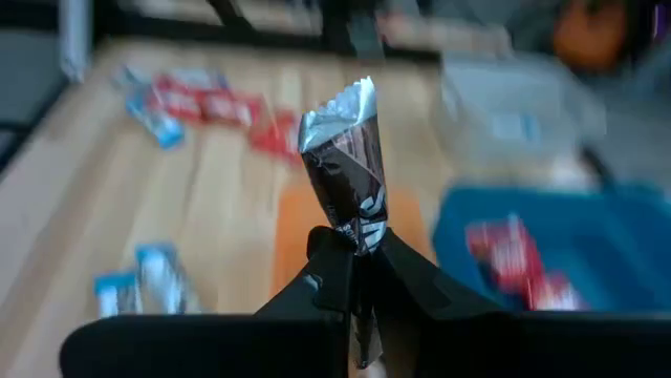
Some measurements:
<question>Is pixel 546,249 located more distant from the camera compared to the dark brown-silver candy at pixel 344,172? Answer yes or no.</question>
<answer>yes</answer>
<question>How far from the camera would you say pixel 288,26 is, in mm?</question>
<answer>600 mm</answer>
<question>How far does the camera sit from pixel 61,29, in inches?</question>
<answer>20.2 in</answer>
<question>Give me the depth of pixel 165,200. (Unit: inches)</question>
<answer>13.8 in</answer>
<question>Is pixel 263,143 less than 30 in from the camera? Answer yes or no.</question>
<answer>yes</answer>
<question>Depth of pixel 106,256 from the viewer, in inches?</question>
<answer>11.9 in</answer>
